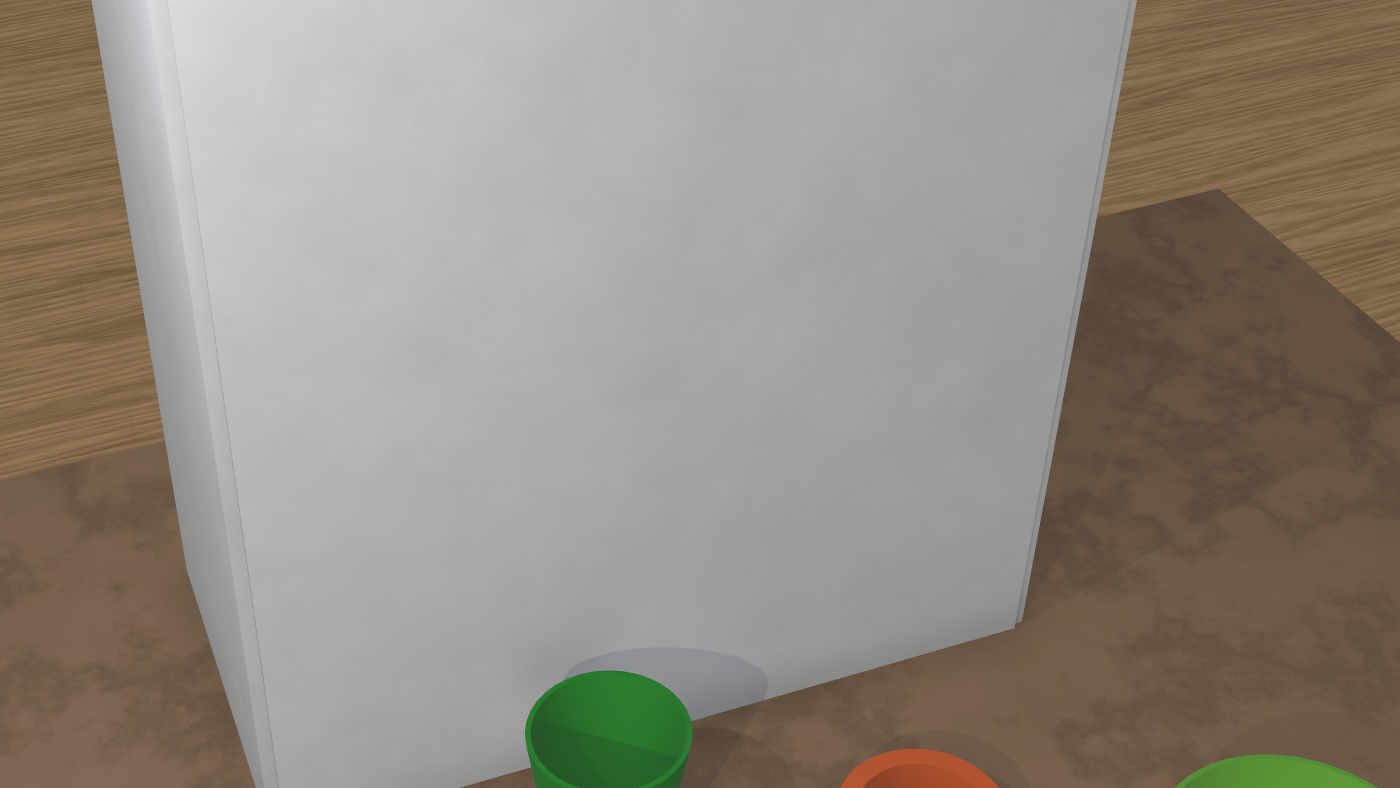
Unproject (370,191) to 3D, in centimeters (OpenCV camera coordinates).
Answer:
(-14.7, -9.0, 90.3)

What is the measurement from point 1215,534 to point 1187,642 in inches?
4.30

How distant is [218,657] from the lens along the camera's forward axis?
1208 mm

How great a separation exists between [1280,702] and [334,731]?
57.0 cm

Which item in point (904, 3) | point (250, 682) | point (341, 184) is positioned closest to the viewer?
point (341, 184)

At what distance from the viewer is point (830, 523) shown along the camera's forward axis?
1154 mm

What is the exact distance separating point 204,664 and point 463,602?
0.790 feet

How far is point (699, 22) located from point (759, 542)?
1.107 ft

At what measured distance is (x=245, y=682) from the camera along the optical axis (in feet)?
3.517

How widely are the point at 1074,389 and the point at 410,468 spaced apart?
0.629 meters

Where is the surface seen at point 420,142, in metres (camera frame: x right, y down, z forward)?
(-0.124, -0.111, 0.898)

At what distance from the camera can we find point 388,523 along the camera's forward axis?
3.357 feet

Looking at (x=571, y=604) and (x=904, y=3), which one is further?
(x=571, y=604)

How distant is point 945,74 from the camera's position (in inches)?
39.06

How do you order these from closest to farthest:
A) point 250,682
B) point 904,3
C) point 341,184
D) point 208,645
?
point 341,184
point 904,3
point 250,682
point 208,645

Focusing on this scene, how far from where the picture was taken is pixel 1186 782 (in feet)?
3.654

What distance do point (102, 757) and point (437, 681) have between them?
22.0 centimetres

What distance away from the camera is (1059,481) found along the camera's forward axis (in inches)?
54.93

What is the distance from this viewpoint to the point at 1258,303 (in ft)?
5.152

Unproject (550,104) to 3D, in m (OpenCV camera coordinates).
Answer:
(-0.067, -0.130, 0.913)

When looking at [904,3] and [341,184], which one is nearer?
[341,184]

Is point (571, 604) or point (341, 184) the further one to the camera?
point (571, 604)

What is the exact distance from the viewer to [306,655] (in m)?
1.055
